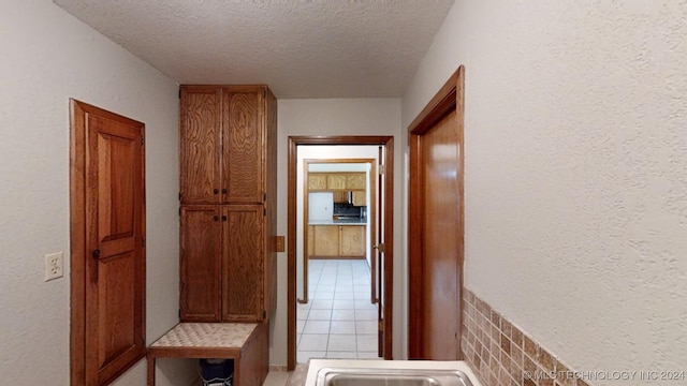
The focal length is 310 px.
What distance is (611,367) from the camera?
522mm

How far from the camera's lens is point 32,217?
4.02 ft

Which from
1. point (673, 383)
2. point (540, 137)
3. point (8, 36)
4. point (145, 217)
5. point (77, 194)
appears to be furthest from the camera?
point (145, 217)

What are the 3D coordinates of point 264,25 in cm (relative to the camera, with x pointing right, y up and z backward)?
(-39, 82, -150)

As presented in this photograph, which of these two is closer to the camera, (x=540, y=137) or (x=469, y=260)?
(x=540, y=137)

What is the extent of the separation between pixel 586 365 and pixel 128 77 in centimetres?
231

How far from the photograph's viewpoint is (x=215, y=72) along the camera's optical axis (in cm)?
209

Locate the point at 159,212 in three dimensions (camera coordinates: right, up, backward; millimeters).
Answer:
(-1237, -133, -2064)

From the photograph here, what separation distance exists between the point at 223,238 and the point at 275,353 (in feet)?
3.78

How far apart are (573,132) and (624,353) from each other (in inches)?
15.5

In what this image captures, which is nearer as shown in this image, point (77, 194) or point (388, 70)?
point (77, 194)

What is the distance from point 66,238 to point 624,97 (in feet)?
6.35

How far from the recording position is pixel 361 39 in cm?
163

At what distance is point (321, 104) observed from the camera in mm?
2666

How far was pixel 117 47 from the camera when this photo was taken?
1698 millimetres

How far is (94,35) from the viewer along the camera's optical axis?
155cm

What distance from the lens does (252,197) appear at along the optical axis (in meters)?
2.31

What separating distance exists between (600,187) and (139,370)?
2.39 meters

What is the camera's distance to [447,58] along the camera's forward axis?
141cm

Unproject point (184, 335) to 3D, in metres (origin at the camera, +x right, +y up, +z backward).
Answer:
(-1.09, -0.97, -2.11)

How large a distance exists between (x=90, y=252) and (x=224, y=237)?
0.88 meters

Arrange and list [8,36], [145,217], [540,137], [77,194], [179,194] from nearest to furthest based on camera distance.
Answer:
[540,137] < [8,36] < [77,194] < [145,217] < [179,194]
